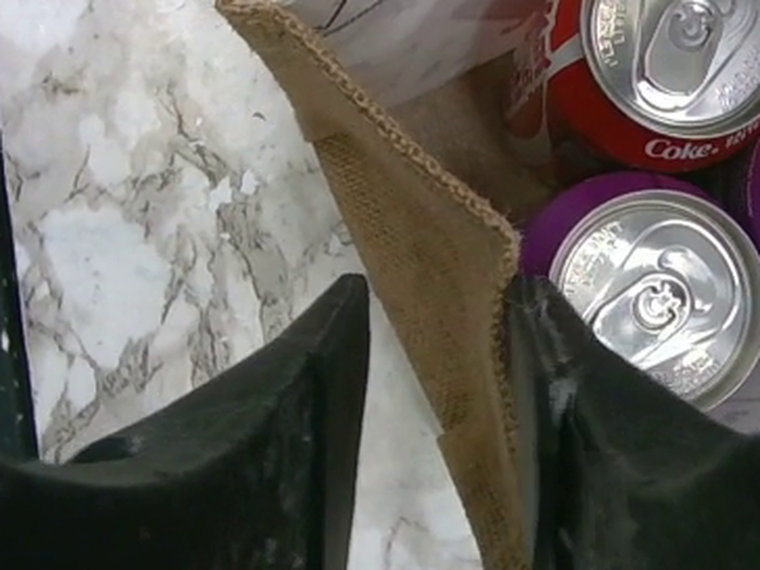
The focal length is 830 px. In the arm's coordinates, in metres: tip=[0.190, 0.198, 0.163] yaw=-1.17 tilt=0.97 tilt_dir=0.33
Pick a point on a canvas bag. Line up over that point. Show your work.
Canvas bag: at (378, 53)
Where the gripper would land: (434, 285)
Offset right in the image: about -0.012 m
Offset up in the image: about 0.059 m
Image right, in the arm's axes = (cos(yaw), sin(yaw)) = (cos(-1.17), sin(-1.17)) = (0.390, -0.921)
Image up, in the arm's axes = (-sin(yaw), cos(yaw)) = (0.921, 0.390)
Move = offset right * image right + offset up * image up = -0.012 * (0.390, -0.921) + 0.059 * (0.921, 0.390) = (0.050, 0.034) m
Target = tip + move = (0.190, 0.198) + (0.050, 0.034) = (0.240, 0.232) m
Distance to move = sqrt(0.050^2 + 0.034^2) = 0.060 m
Lined up before moving (within 0.02 m)? 0.060 >= 0.02, so no
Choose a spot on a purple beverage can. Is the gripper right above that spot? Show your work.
Purple beverage can: at (656, 268)
Where the gripper would land: (434, 285)
Offset right in the image: about 0.054 m
Offset up in the image: about 0.003 m
Image right, in the arm's axes = (cos(yaw), sin(yaw)) = (cos(-1.17), sin(-1.17)) = (0.390, -0.921)
Image up, in the arm's axes = (-sin(yaw), cos(yaw)) = (0.921, 0.390)
Move = offset right * image right + offset up * image up = 0.054 * (0.390, -0.921) + 0.003 * (0.921, 0.390) = (0.024, -0.049) m
Target = tip + move = (0.190, 0.198) + (0.024, -0.049) = (0.214, 0.149) m
Distance to move = sqrt(0.024^2 + (-0.049)^2) = 0.055 m
Lined up (within 0.02 m)? 0.055 >= 0.02, so no
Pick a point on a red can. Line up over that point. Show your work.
Red can: at (656, 57)
Where the gripper would land: (434, 285)
Offset right in the image: about 0.054 m
Offset up in the image: about 0.052 m
Image right, in the arm's axes = (cos(yaw), sin(yaw)) = (cos(-1.17), sin(-1.17)) = (0.390, -0.921)
Image up, in the arm's axes = (-sin(yaw), cos(yaw)) = (0.921, 0.390)
Move = offset right * image right + offset up * image up = 0.054 * (0.390, -0.921) + 0.052 * (0.921, 0.390) = (0.069, -0.029) m
Target = tip + move = (0.190, 0.198) + (0.069, -0.029) = (0.259, 0.169) m
Distance to move = sqrt(0.069^2 + (-0.029)^2) = 0.075 m
Lined up before moving (within 0.02 m)? 0.075 >= 0.02, so no
